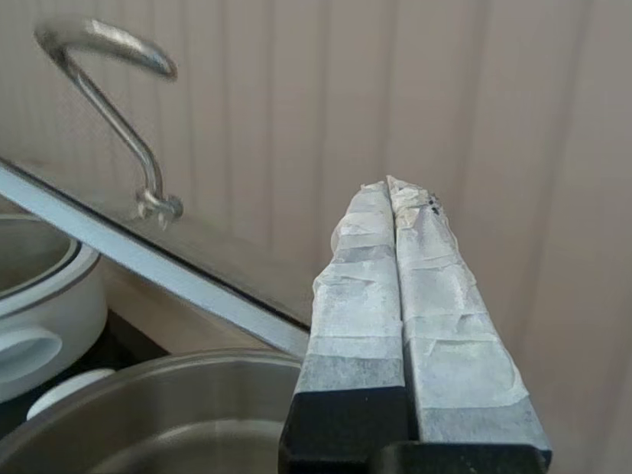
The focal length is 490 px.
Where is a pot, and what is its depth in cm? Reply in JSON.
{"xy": [181, 417], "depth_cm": 44.1}
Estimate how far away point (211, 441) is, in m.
0.444
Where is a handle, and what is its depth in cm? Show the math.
Pixel: (11, 355)
Endpoints: (4, 333), (23, 376)
Apparent size = √((23 − 4)² + (376 − 333)²) = 47 px
Physical size ≈ 4.8 cm
Depth = focal length × physical size ÷ apparent size = 490 × 4.8 ÷ 47 = 50.0 cm
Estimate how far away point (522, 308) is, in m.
0.377
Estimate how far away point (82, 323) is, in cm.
57.6
